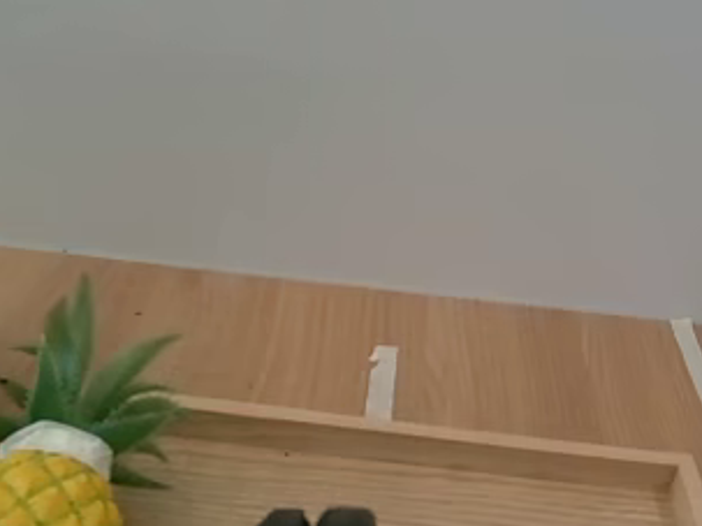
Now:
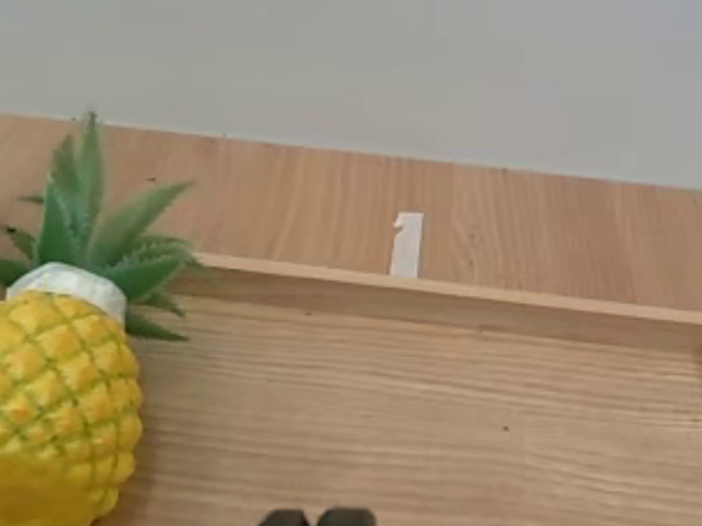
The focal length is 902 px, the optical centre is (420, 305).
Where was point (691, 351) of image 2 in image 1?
[652, 488]
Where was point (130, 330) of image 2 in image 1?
[116, 481]
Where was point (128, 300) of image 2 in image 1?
[114, 453]
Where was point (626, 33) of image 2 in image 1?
[589, 177]
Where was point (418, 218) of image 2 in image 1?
[393, 353]
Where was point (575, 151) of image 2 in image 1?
[544, 284]
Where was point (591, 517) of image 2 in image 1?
out of view
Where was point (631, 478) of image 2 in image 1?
out of view
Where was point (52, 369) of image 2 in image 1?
out of view
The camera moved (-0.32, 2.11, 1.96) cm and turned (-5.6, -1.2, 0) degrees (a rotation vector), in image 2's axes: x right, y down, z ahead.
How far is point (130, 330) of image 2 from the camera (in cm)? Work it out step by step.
Match in image 1: (116, 481)
Lens distortion: small
Without the rotation = (116, 481) rotated by (5.6, 1.2, 0) degrees = (141, 390)
Parallax in y = 390 - 330 = 60 px
Pixels from centre = 390 - 305 = 85 px
Depth = (focal length * move down - pixels from centre * move ahead) / parallax = (902 * 2.11 - 85 * 1.96) / 60 = (1903.22 - 166.6) / 60 = 1736.62 / 60 = 28.9 cm
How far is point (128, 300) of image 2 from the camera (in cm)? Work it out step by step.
Match in image 1: (114, 453)
Lens distortion: small
Without the rotation = (114, 453) rotated by (5.6, 1.2, 0) degrees = (138, 363)
Parallax in y = 363 - 300 = 63 px
Pixels from centre = 363 - 305 = 58 px
Depth = (focal length * move down - pixels from centre * move ahead) / parallax = (902 * 2.11 - 58 * 1.96) / 63 = (1903.22 - 113.68) / 63 = 1789.54 / 63 = 28.4 cm
